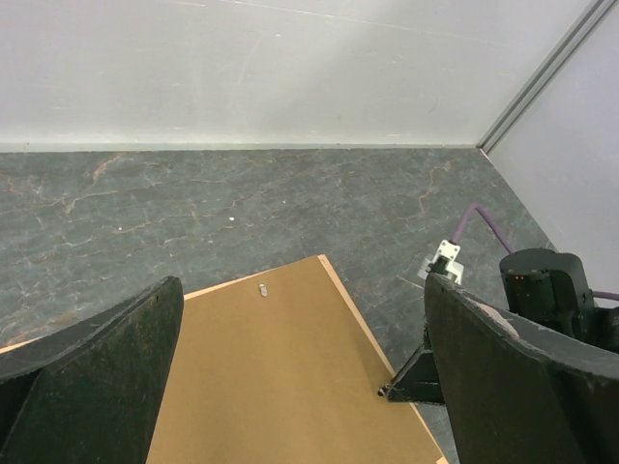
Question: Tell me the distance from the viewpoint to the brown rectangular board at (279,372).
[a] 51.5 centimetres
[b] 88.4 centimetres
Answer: a

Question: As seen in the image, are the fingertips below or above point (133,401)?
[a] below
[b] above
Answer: b

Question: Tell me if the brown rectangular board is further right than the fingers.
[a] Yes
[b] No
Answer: b

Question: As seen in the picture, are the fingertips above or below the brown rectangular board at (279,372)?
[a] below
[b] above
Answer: b

